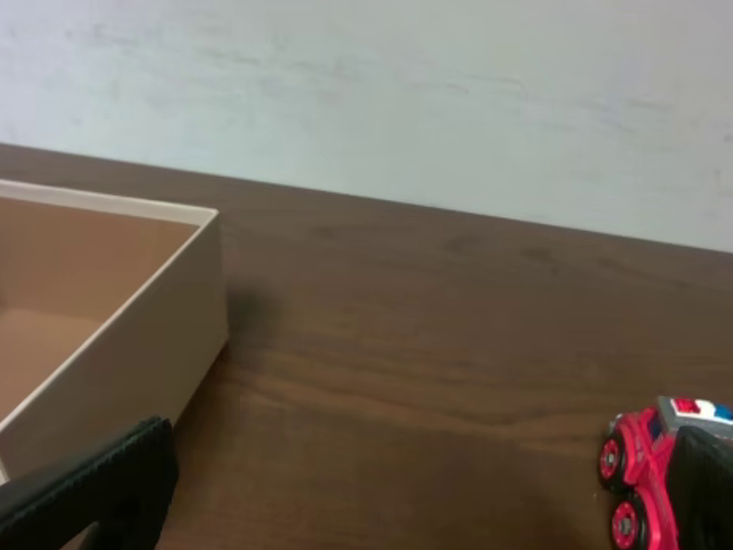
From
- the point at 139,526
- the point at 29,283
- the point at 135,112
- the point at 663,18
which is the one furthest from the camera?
the point at 135,112

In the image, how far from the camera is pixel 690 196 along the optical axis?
53.9cm

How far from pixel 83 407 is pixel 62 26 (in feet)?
1.762

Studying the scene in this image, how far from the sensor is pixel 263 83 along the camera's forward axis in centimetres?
57.1

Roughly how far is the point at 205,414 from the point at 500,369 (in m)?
0.201

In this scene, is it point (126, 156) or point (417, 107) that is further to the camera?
point (126, 156)

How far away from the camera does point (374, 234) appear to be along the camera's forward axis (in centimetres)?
53.6

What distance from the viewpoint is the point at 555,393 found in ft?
1.153

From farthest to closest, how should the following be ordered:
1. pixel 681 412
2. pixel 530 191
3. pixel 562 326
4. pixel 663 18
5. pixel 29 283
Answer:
pixel 530 191, pixel 663 18, pixel 562 326, pixel 29 283, pixel 681 412

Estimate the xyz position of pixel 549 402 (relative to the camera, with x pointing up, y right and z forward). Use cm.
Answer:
(-8.8, 12.6, 34.3)

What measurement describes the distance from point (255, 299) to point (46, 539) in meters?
0.360

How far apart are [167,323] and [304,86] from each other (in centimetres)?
37.0

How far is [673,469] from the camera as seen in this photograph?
0.088 metres

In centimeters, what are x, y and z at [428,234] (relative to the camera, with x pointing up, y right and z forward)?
(4.3, 6.7, 54.6)

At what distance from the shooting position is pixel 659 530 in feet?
0.749

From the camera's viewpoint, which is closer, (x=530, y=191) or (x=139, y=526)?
(x=139, y=526)

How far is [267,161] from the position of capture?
61.6 centimetres

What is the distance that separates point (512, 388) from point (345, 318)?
139 millimetres

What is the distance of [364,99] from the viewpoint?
1.827 feet

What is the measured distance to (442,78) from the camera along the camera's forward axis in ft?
1.737

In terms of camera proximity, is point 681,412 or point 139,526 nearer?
point 139,526

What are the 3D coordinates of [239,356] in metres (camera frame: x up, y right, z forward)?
(-0.057, -0.087, 0.367)

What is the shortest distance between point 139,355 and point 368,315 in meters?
0.198
